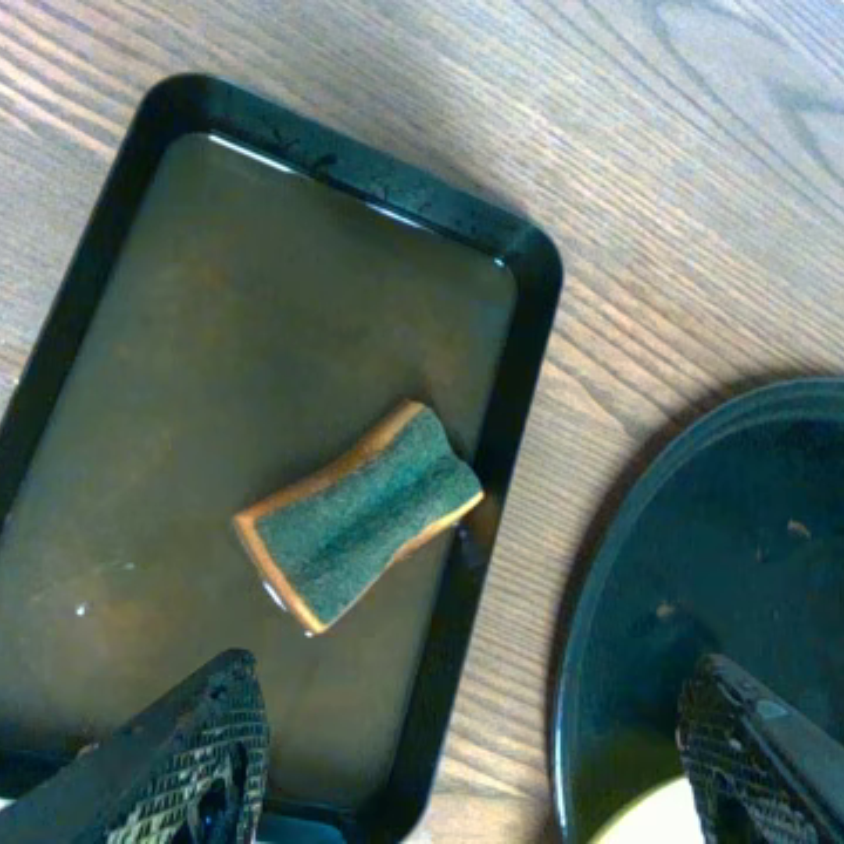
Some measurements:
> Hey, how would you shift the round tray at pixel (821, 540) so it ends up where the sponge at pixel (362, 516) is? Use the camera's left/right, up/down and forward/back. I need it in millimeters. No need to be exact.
241 mm left; 27 mm up; 113 mm back
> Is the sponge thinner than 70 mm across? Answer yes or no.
yes
